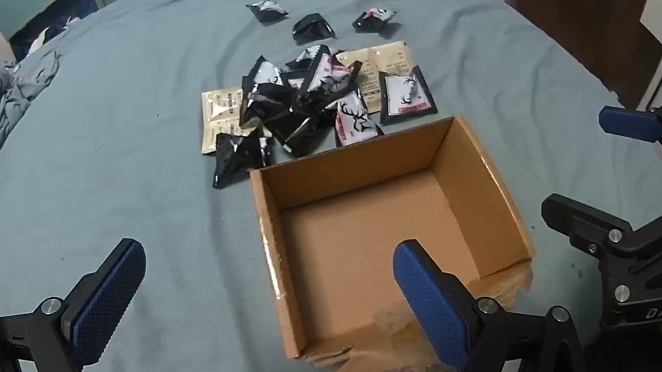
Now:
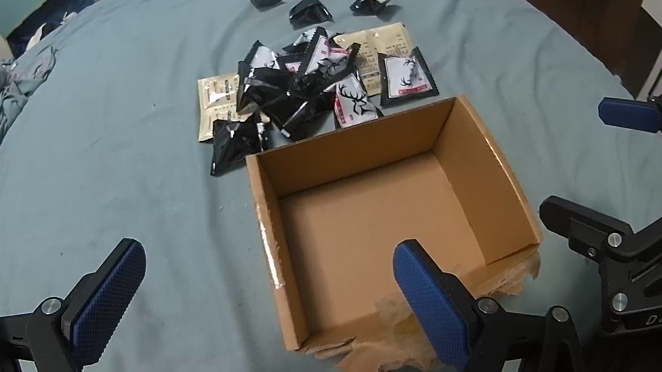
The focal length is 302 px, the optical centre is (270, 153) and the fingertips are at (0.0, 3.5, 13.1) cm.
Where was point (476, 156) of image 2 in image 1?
[472, 174]
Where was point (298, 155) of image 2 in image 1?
[300, 170]
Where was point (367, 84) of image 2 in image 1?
[368, 101]
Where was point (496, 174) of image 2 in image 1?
[491, 191]
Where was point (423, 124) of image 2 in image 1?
[421, 142]
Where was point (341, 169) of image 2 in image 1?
[342, 185]
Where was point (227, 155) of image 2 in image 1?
[230, 168]
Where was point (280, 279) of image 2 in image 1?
[281, 290]
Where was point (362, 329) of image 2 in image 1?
[359, 339]
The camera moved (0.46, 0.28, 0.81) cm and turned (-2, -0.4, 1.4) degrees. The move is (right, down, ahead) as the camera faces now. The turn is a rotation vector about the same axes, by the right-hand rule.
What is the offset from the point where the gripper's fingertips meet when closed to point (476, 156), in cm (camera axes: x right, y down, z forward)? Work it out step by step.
Match in image 1: (472, 174)
Lens distortion: too large to triangulate
Estimated depth ≈ 18.7 cm
Right of the camera ≈ 15.3 cm
Down from the camera ≈ 0.2 cm
From the fingertips = (right, down, depth) - fingertips = (15.3, 0.2, 18.7) - (0.0, 3.5, 13.1) = (15.3, -3.3, 5.6) cm
If I closed now, would that point be between the fingertips? no
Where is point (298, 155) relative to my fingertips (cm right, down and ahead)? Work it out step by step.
Match in image 1: (300, 170)
Lens distortion: small
Without the rotation = (300, 170) rotated by (2, 0.4, -1.4) degrees = (302, 159)
Shift in x = 302 - 298 = 4 px, too small to triangulate
Estimated depth ≈ 21.4 cm
Right of the camera = (x - centre x) × depth / focal length = (298 - 270) × 21.4 / 302 = 2.0 cm
Down from the camera = (y - centre y) × depth / focal length = (155 - 153) × 21.4 / 302 = 0.1 cm
From the fingertips = (right, down, depth) - fingertips = (2.0, 0.1, 21.4) - (0.0, 3.5, 13.1) = (2.0, -3.4, 8.3) cm
If I closed now, would that point be between the fingertips? no
